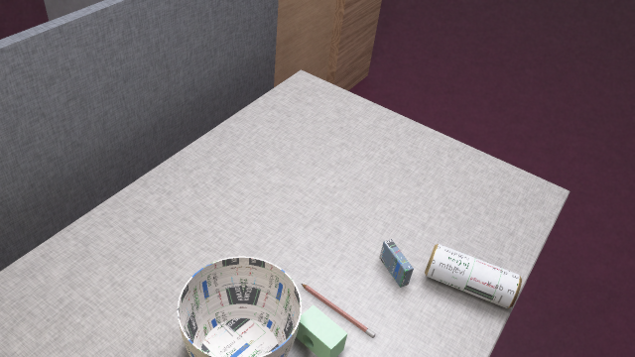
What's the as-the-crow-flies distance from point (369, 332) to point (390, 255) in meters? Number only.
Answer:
0.128
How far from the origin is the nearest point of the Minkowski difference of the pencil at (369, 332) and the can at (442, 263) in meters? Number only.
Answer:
0.129
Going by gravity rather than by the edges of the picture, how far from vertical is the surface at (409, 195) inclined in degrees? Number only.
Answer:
90
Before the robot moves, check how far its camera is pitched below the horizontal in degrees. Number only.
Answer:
42
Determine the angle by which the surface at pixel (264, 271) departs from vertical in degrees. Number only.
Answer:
3
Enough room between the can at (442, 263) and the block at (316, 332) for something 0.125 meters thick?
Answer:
yep
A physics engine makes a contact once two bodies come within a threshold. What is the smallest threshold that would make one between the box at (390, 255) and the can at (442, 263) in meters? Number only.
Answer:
0.025
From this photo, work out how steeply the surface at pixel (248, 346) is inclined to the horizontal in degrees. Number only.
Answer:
0
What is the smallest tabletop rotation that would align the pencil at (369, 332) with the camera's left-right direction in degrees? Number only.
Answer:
38
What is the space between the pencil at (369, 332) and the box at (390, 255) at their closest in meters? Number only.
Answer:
0.094
